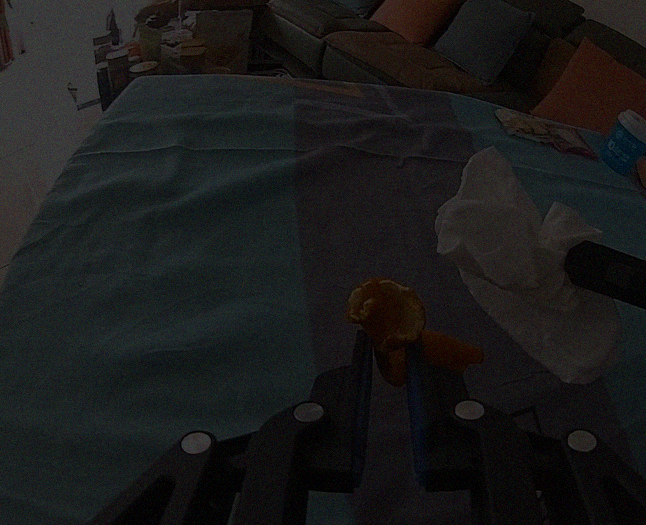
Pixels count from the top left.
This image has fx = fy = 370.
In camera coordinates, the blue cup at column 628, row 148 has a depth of 329 millimeters.
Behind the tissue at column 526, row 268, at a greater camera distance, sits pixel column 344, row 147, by 161 millimeters.
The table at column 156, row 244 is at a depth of 202 millimeters.
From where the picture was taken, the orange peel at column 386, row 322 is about 112 millimeters away.
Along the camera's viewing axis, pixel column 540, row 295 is 126 millimeters out.
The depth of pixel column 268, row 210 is 229 millimeters.
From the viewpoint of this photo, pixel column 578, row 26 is 1117 millimeters away.
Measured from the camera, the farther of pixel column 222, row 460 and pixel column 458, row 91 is pixel column 458, row 91.
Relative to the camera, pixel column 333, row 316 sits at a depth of 188 millimeters.
